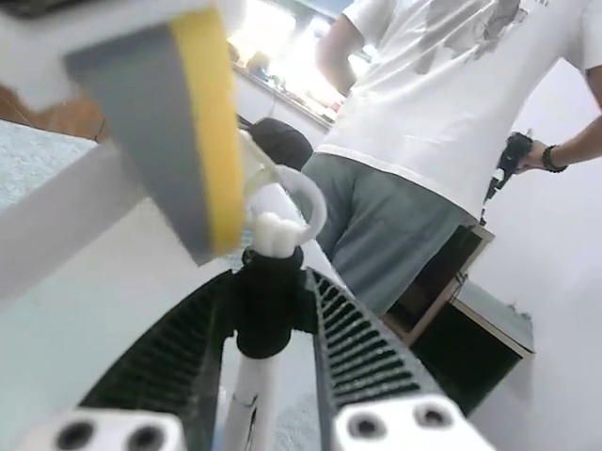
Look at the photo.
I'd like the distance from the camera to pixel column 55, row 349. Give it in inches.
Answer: 12.8 inches
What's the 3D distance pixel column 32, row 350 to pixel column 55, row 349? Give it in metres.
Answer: 0.017 metres
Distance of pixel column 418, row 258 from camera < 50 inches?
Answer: Yes
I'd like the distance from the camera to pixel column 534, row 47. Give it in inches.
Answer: 27.1 inches
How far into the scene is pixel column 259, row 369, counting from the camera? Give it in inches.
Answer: 5.2 inches
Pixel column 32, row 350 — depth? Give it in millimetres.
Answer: 311 millimetres
